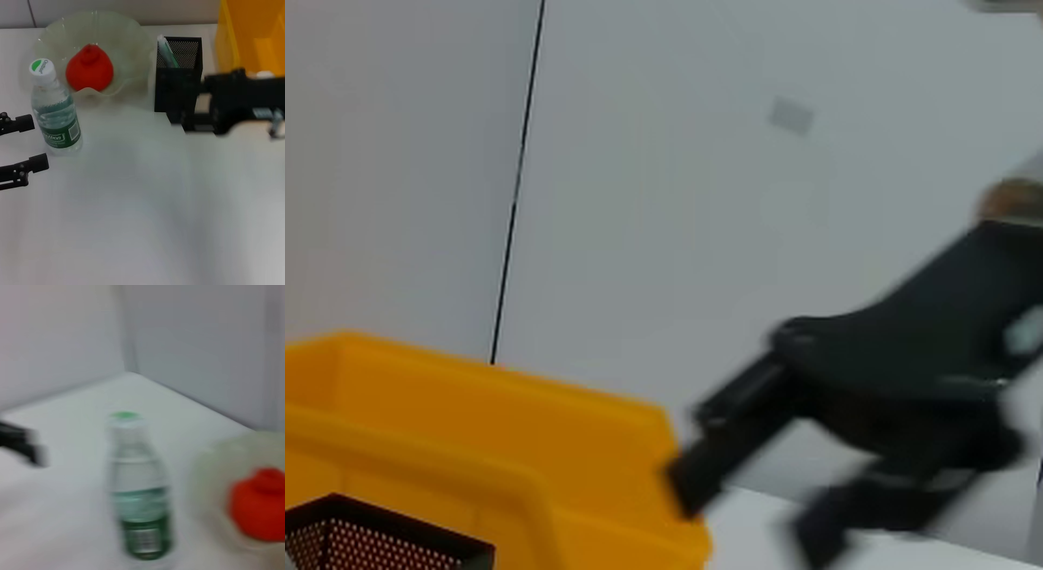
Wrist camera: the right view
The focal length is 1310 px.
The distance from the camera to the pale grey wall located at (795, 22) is 90.1 centimetres.
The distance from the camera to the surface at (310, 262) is 73.0 centimetres.
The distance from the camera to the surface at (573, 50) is 94.1 centimetres.
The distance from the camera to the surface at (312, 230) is 72.6 centimetres.
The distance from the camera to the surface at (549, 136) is 95.4 centimetres.
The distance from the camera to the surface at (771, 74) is 91.0 centimetres.
